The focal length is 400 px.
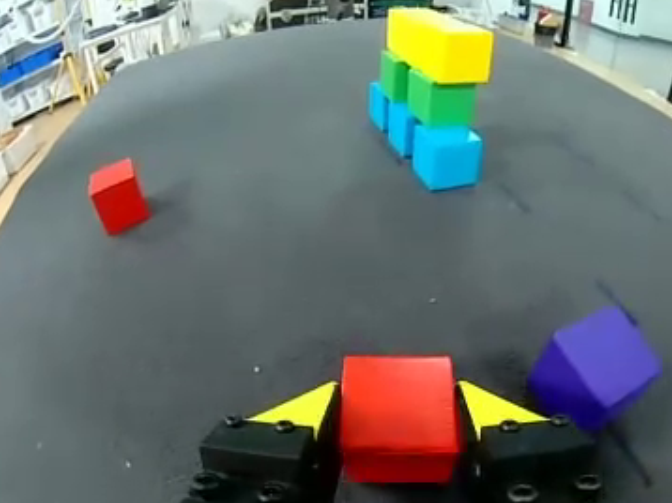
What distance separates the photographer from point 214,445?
0.225ft

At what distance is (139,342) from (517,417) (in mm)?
152

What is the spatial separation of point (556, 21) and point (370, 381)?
15.291 ft

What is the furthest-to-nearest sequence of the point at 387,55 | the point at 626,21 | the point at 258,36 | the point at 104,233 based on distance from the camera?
1. the point at 626,21
2. the point at 258,36
3. the point at 387,55
4. the point at 104,233

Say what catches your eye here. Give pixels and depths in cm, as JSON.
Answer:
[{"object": "red cube", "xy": [398, 436], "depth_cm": 8.8}, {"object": "purple cube", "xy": [592, 365], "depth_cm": 9.4}]

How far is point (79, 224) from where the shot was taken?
23.5 cm

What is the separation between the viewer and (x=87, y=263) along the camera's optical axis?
0.203m

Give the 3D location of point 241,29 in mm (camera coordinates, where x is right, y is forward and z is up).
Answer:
(-1025, 3401, 2147)

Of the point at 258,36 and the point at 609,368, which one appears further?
the point at 258,36

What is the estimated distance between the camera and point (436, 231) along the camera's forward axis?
192 mm

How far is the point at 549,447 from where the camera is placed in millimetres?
59

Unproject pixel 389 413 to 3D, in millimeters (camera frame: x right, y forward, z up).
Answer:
(12, 93, -41)

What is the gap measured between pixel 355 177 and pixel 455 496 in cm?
18.2

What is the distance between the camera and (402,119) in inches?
9.35

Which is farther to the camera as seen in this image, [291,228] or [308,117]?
[308,117]

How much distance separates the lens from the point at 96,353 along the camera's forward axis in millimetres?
155

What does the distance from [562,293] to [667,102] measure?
368.2 centimetres

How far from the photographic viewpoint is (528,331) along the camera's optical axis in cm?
14.2
